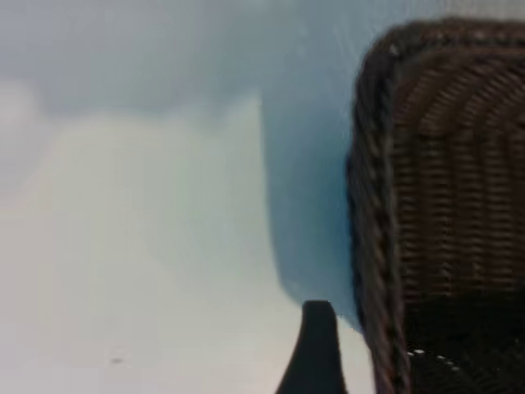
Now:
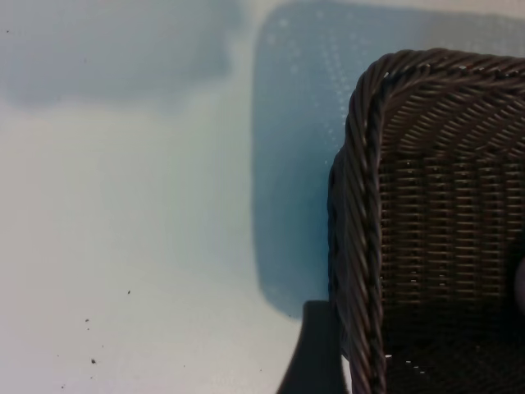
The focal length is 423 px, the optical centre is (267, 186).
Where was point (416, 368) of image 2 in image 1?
[449, 364]
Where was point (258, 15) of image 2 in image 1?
out of view
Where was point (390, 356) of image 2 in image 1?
[422, 352]
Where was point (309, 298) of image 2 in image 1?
[332, 294]
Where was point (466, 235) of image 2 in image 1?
[500, 219]
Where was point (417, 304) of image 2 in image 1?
[449, 296]
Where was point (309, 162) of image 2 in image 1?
[324, 150]
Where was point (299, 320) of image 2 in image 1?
hidden
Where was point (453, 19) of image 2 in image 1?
out of view
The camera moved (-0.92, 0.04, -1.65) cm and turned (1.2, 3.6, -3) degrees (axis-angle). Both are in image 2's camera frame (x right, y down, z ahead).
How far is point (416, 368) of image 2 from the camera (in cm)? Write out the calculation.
Match in image 1: (449, 364)
Lens distortion: small
Without the rotation = (449, 364) rotated by (-1.2, -3.6, 3) degrees = (410, 379)
Shift in y = 379 - 368 = 11 px
Pixels from centre = 379 - 186 = 193 px
Depth = (focal length * move down - pixels from centre * move ahead) / shift = (423 * 0.04 - 193 * (-1.65)) / 11 = (16.92 - (-318.45)) / 11 = 335.37 / 11 = 30.5 cm
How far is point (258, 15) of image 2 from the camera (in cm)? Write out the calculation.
Match in image 1: out of view, so can't triangulate
Estimated depth ≈ 31.4 cm
